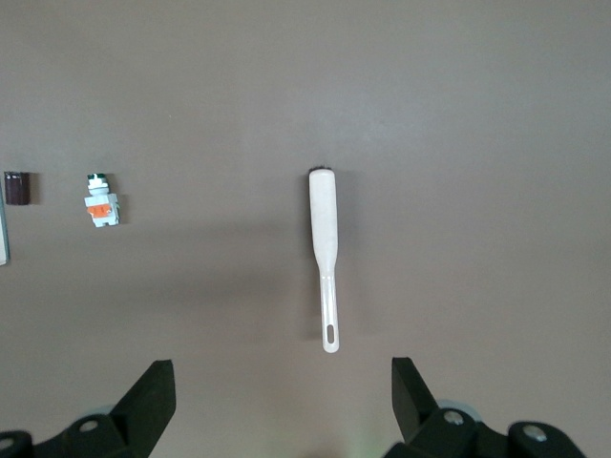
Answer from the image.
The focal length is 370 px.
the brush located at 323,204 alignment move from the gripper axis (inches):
1.5 to the right and 2.1 up
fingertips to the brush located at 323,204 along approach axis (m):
0.401
